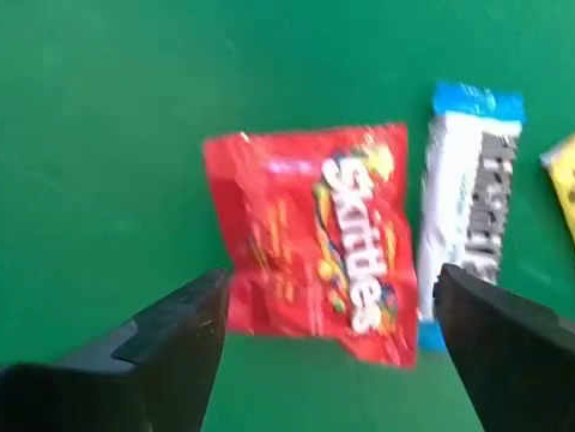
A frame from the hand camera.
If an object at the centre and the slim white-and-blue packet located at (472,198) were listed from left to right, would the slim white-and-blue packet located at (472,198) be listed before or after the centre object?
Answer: after
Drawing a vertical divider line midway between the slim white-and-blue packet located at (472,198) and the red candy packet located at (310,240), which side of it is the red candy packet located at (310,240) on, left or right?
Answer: left
